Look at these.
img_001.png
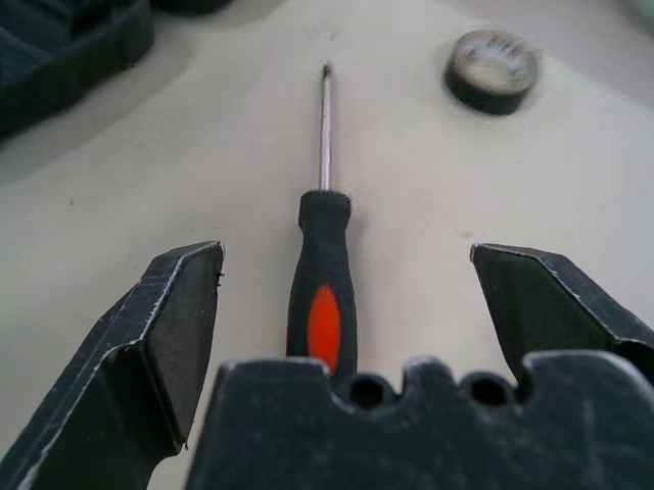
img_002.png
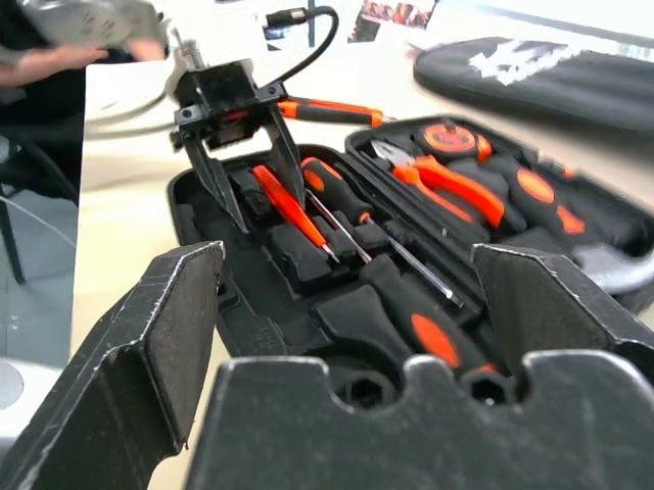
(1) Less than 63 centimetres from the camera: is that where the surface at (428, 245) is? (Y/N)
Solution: Y.
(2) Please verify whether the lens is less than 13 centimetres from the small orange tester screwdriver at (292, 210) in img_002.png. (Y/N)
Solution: N.
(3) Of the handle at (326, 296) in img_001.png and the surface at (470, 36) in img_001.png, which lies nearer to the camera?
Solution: The handle at (326, 296) in img_001.png is nearer the lens.
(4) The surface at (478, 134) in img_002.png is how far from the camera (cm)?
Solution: I'd estimate 36.9 centimetres.
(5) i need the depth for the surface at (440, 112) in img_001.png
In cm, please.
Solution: 22.7 centimetres from the camera.
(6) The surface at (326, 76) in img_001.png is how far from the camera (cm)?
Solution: It's 22.7 centimetres away.
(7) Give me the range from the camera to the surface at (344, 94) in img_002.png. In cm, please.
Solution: Roughly 53.0 centimetres.
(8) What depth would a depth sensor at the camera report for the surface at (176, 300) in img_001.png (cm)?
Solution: Roughly 6.9 centimetres.
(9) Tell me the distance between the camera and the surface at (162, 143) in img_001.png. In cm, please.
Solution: 18.8 centimetres, roughly.
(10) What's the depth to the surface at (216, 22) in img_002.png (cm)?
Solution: The camera is 22.1 centimetres from the surface at (216, 22) in img_002.png.
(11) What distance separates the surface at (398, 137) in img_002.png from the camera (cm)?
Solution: Maybe 37.5 centimetres.
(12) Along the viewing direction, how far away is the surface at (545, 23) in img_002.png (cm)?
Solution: Depth: 85.5 centimetres.
